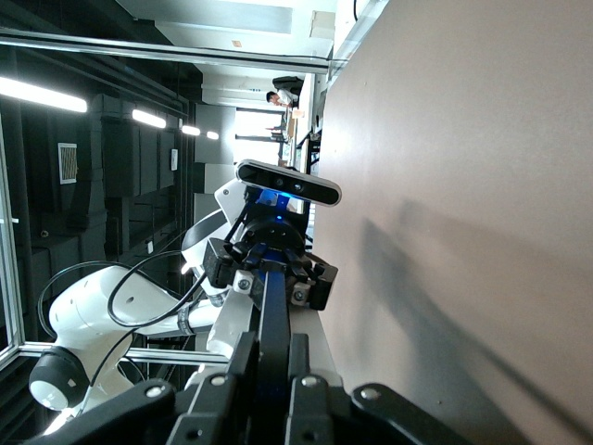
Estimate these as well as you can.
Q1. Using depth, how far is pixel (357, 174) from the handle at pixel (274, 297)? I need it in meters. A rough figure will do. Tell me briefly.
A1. Roughly 0.52 meters.

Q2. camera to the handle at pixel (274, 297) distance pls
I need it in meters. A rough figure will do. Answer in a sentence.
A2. The handle at pixel (274, 297) sits about 0.20 meters away.

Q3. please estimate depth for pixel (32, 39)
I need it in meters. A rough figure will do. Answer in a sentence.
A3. It's roughly 1.18 meters from the lens.

